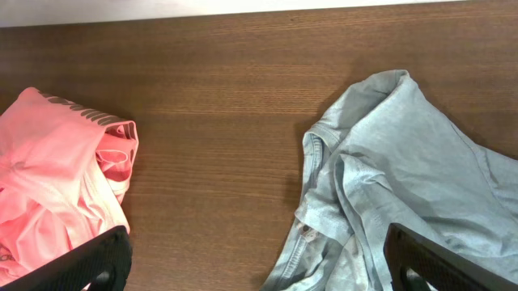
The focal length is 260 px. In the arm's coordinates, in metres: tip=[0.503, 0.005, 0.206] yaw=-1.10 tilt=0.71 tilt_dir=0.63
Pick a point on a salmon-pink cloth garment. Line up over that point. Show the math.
Salmon-pink cloth garment: at (69, 145)
Where the gripper would land: (282, 220)
Error right in the image ≈ -0.231 m
Error up in the image ≈ 0.078 m
Image right, in the arm's axes = (cos(yaw), sin(yaw)) = (cos(-1.10), sin(-1.10)) = (0.454, -0.891)
Image up, in the arm's axes = (-sin(yaw), cos(yaw)) = (0.891, 0.454)
Move = error right × image right + error up × image up = -0.231 × (0.454, -0.891) + 0.078 × (0.891, 0.454) = (-0.035, 0.241) m
Target = tip + move = (0.503, 0.005) + (-0.035, 0.241) = (0.468, 0.246) m
Distance to move = √((-0.035)² + 0.241²) = 0.244 m
Lined up already (within 0.02 m)? 0.244 ≥ 0.02, so no
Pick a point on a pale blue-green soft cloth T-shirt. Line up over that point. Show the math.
Pale blue-green soft cloth T-shirt: at (398, 170)
Where the gripper would land: (282, 220)
Error right in the image ≈ 0.127 m
Error up in the image ≈ 0.055 m
Image right, in the arm's axes = (cos(yaw), sin(yaw)) = (cos(-1.10), sin(-1.10)) = (0.454, -0.891)
Image up, in the arm's axes = (-sin(yaw), cos(yaw)) = (0.891, 0.454)
Move = error right × image right + error up × image up = 0.127 × (0.454, -0.891) + 0.055 × (0.891, 0.454) = (0.107, -0.088) m
Target = tip + move = (0.503, 0.005) + (0.107, -0.088) = (0.610, -0.083) m
Distance to move = √(0.107² + (-0.088)²) = 0.139 m
Lined up already (within 0.02 m)? 0.139 ≥ 0.02, so no
